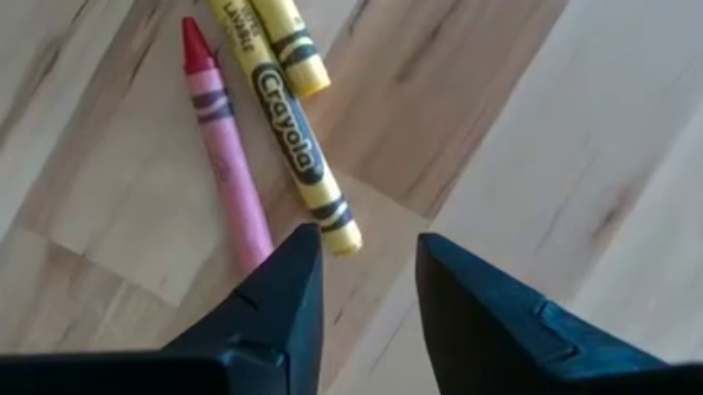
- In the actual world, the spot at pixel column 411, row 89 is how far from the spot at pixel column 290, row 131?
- 3.1 centimeters.
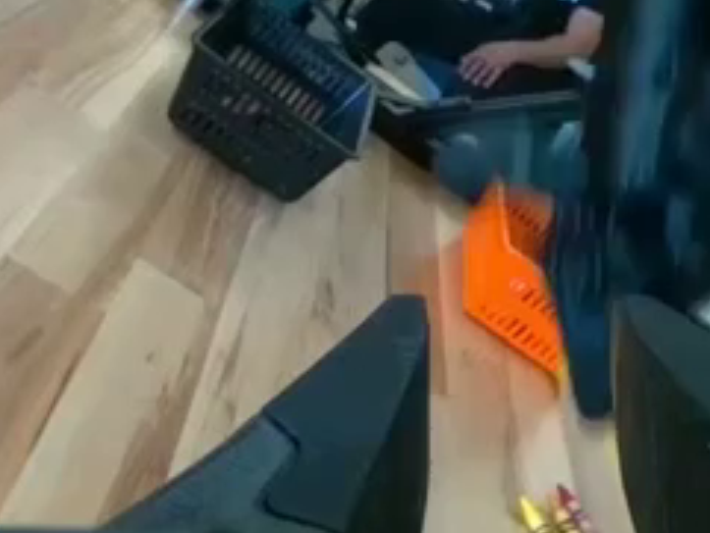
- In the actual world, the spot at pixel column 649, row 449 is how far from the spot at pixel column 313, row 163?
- 46.3 centimeters.
